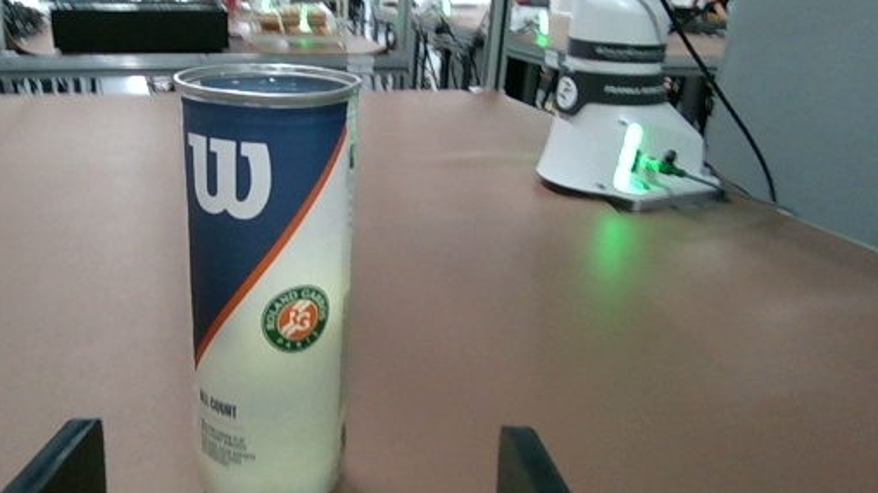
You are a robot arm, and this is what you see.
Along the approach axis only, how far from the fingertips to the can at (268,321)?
10.7 cm

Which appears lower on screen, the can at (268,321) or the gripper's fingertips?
the gripper's fingertips

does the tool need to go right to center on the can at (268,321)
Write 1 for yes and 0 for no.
0

